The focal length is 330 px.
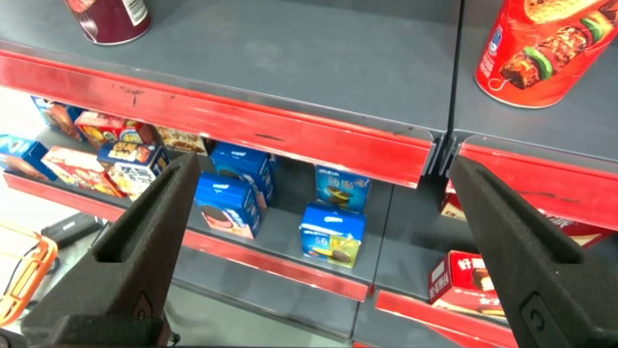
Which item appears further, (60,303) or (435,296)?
(435,296)

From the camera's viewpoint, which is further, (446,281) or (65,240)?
(65,240)

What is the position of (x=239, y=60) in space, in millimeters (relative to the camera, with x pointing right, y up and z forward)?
(-63, 103, 297)

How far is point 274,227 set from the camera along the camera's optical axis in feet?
2.16

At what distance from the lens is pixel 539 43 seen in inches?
8.38

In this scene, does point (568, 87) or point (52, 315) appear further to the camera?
point (568, 87)

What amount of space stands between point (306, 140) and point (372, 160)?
55 millimetres

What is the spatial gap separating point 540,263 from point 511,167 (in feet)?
0.59

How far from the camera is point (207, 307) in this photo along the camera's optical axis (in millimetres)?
1096

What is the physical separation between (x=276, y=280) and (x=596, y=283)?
1037 mm

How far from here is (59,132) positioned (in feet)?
2.64

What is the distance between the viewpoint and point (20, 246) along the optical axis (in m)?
1.13

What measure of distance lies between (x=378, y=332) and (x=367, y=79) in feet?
2.83

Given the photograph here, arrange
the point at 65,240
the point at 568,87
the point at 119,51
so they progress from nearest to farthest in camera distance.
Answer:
the point at 568,87
the point at 119,51
the point at 65,240

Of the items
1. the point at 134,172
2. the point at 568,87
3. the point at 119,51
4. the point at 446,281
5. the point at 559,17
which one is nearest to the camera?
the point at 559,17

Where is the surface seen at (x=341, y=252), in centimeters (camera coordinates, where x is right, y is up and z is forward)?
(5.3, -13.2, 55.4)

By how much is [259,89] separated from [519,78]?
19.6 centimetres

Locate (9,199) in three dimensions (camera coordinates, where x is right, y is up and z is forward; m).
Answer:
(-1.164, -0.097, 1.242)

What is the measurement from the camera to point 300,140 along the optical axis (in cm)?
27.2

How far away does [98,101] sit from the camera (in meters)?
0.32

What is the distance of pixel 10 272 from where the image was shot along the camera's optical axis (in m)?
1.10

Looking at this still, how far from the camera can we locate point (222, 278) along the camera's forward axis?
1062mm

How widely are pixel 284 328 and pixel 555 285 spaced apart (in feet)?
3.57
